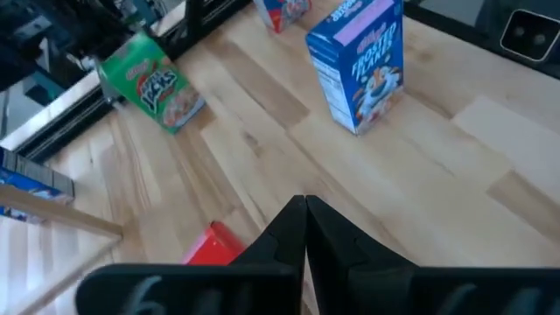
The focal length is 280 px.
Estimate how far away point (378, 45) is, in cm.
23.7
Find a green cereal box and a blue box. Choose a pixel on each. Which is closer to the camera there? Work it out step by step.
Green cereal box: pixel (141, 74), depth ≈ 35.3 cm
Blue box: pixel (354, 40), depth ≈ 21.8 cm
Depths: 21.8 < 35.3
Answer: blue box
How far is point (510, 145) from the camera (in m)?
0.254
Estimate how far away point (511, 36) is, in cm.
27.6
